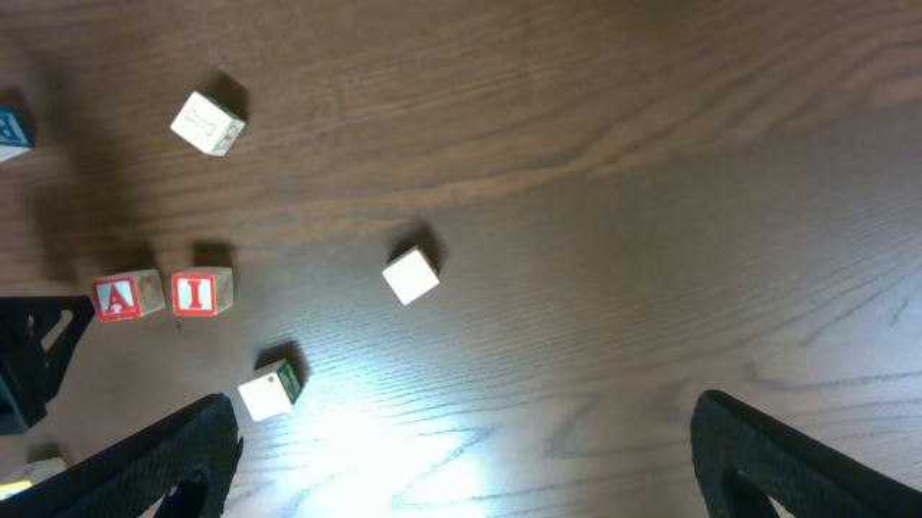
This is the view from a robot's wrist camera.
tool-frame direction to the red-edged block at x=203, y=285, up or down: down
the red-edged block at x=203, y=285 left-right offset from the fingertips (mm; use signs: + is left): +178
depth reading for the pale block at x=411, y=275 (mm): 333
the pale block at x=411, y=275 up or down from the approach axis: down
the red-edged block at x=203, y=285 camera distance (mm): 326
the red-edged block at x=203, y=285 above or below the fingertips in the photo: above
